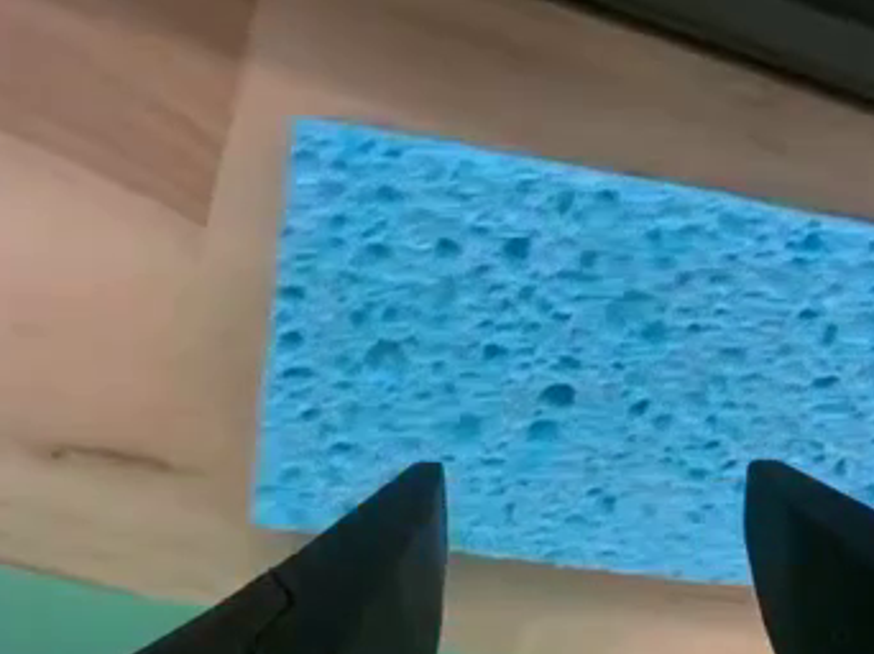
How much approach distance remains between the fingertips and the blue sponge near (578, 330)?
2.3 centimetres

How far do I need to slide sideways to line up with the blue sponge near (578, 330)?
0.5 centimetres to the left

